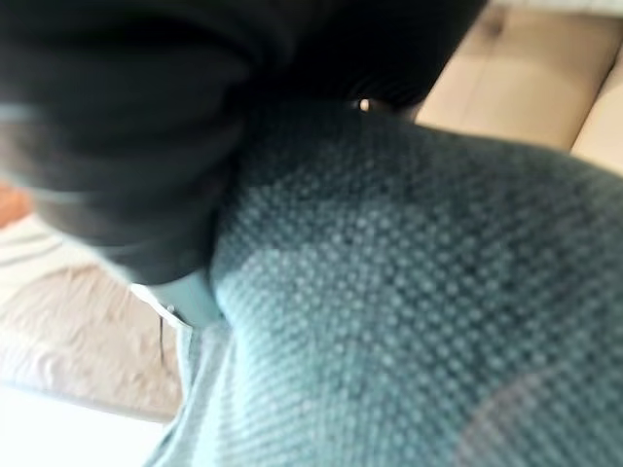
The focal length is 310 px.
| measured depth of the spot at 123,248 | 62 mm. |
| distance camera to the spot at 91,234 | 58 mm. |
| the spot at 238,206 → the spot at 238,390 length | 40 mm. |
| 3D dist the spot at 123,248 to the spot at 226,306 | 24 mm. |
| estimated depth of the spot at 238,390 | 67 mm. |
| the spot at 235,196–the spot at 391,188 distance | 31 mm. |
